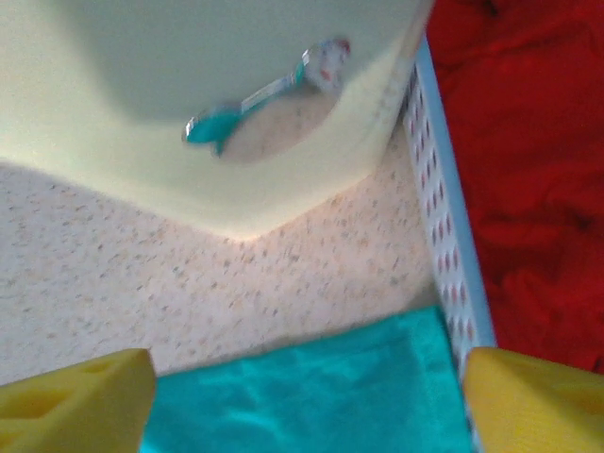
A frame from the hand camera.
The side offset from the fingertips to the fabric located at x=519, y=63 works out to 4.3 in to the right.
Laterally, the basket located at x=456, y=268 lies away from the gripper tips by 2.1 in to the right.
In the pointing direction, the distance still to close between the jaws and the fabric located at x=519, y=63 is 5.6 in.
The axial distance from the jaws to the basket is 1.7 in.
In the end effector frame, the vertical misalignment between the approach axis and the fabric located at x=519, y=63 is 2.6 in up.
